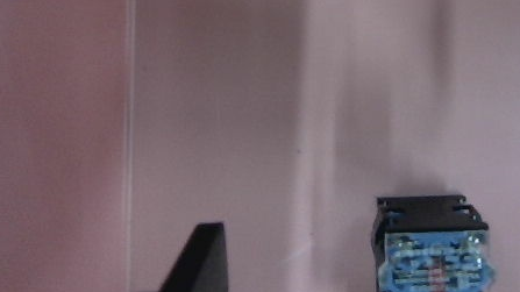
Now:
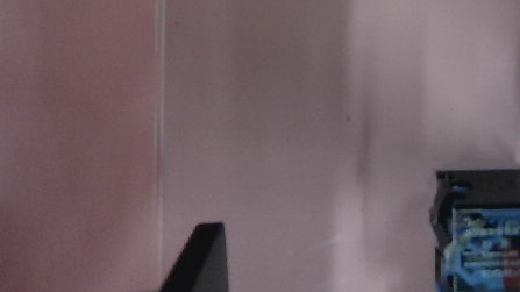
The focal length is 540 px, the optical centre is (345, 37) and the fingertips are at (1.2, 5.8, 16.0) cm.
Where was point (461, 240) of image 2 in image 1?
[392, 260]
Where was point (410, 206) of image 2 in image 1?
[354, 230]
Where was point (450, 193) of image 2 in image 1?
[386, 218]
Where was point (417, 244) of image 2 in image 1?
[361, 264]
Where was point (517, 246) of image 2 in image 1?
[440, 264]
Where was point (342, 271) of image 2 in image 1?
[295, 291]
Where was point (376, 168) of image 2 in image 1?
[324, 196]
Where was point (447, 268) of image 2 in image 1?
[381, 285]
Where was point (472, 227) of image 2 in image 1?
[402, 248]
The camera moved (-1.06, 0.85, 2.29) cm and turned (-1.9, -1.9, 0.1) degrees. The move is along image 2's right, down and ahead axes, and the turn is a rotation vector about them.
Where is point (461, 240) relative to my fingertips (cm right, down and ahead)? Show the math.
Match in image 1: (392, 260)
Lens distortion: small
Corrected for the turn = (392, 260) rotated by (1.9, 1.9, -0.1) degrees = (410, 240)
Shift in x = 410 - 461 = -51 px
Pixels from centre = 410 - 345 = 65 px
Depth = (focal length * move right - pixels from centre * move ahead) / shift = (540 * (-1.06) - 65 * 2.29) / (-51) = (-572.4 - 148.85) / (-51) = -721.25 / (-51) = 14.1 cm
Right of the camera = (x - centre x) * depth / focal length = (461 - 345) * 14.1 / 540 = 3.0 cm
Down from the camera = (y - centre y) * depth / focal length = (240 - 37) * 14.1 / 540 = 5.3 cm
From the fingertips = (right, down, depth) - fingertips = (3.0, 5.3, 14.1) - (1.2, 5.8, 16.0) = (1.8, -0.5, -1.9) cm
Between the fingers? yes
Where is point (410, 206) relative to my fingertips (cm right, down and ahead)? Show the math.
Match in image 1: (354, 230)
Lens distortion: small
Corrected for the turn = (354, 230) rotated by (1.9, 1.9, -0.1) degrees = (372, 210)
Shift in x = 372 - 410 = -38 px
Pixels from centre = 372 - 345 = 27 px
Depth = (focal length * move right - pixels from centre * move ahead) / shift = (540 * (-1.06) - 27 * 2.29) / (-38) = (-572.4 - 61.83) / (-38) = -634.23 / (-38) = 16.7 cm
Right of the camera = (x - centre x) * depth / focal length = (410 - 345) * 16.7 / 540 = 2.0 cm
Down from the camera = (y - centre y) * depth / focal length = (206 - 37) * 16.7 / 540 = 5.2 cm
From the fingertips = (right, down, depth) - fingertips = (2.0, 5.2, 16.7) - (1.2, 5.8, 16.0) = (0.8, -0.6, 0.7) cm
Between the fingers? maybe
